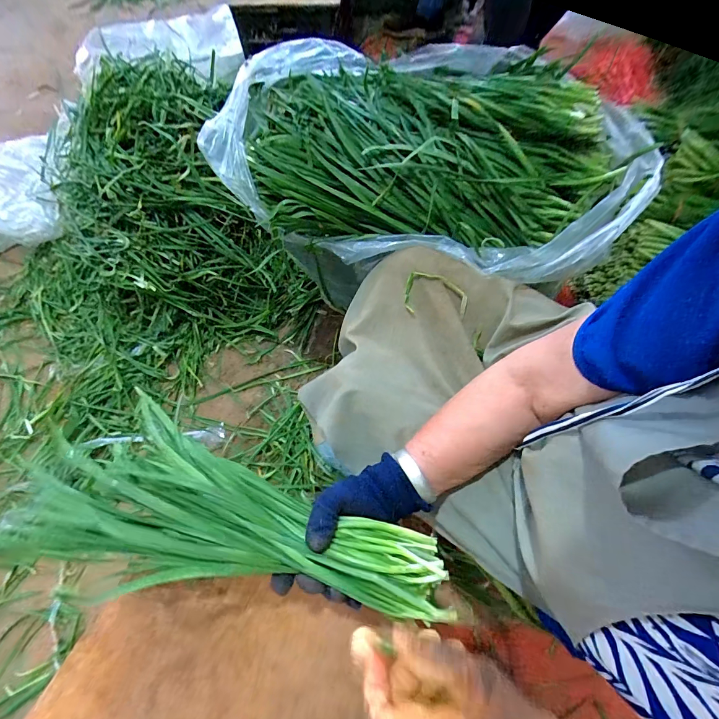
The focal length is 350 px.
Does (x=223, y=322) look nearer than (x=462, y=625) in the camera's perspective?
No

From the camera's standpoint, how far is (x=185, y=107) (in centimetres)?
76.5

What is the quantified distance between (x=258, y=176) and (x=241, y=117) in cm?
9.0

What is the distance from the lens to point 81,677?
39.1cm

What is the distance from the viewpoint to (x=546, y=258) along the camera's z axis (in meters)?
0.454

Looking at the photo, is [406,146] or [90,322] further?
[90,322]

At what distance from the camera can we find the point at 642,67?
113.0cm

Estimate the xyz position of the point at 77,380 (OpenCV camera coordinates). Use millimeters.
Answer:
(-722, 55, 889)

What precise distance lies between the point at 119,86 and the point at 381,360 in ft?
2.912

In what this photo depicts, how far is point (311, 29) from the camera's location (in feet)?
2.906

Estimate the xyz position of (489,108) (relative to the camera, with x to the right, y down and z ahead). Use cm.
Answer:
(18.3, -35.2, 48.8)

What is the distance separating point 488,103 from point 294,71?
30.0 cm

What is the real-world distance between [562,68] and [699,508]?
62.7 centimetres

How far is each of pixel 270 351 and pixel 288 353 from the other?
0.048m

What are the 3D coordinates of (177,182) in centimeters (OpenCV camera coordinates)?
(-40.6, -39.4, 77.6)

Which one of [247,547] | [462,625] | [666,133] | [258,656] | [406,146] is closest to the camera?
[247,547]

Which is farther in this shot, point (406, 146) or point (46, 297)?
point (46, 297)

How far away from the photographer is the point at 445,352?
42.7cm

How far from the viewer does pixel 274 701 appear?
35.7cm

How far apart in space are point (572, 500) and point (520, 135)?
1.536ft

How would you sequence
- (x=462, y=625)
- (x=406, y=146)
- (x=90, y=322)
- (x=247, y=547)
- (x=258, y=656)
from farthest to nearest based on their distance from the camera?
(x=90, y=322) > (x=462, y=625) > (x=406, y=146) > (x=258, y=656) > (x=247, y=547)

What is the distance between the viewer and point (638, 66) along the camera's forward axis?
112.6cm

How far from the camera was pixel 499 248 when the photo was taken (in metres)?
0.476
